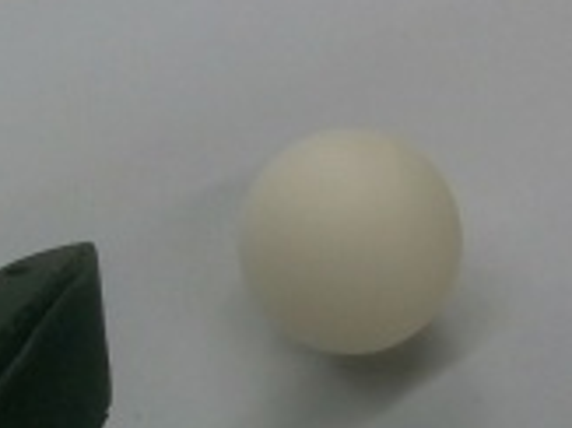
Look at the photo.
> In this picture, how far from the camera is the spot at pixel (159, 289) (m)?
That's 0.153 m.
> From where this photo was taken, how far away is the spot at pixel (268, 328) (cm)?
Close to 14.9 cm.
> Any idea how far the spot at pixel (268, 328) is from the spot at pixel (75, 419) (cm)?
Straight line: 6.3 cm.
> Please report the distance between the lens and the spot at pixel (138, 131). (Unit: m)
Its depth is about 0.178 m.
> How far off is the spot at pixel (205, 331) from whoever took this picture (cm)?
That's 14.8 cm.
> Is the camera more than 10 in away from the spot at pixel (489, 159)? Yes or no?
no
